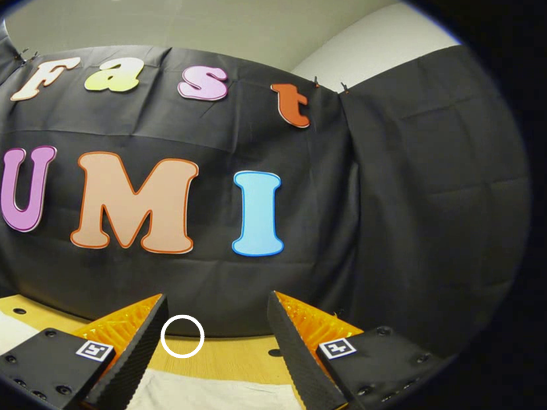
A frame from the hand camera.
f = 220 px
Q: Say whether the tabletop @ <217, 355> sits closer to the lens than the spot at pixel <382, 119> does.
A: yes
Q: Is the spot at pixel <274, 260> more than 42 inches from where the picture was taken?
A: no
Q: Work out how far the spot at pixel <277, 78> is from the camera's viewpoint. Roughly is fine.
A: 32 inches
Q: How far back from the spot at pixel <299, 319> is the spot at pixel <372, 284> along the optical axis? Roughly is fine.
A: 24 inches
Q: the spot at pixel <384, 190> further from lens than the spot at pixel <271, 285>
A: yes
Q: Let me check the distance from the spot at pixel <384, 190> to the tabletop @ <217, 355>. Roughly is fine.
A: 35 inches
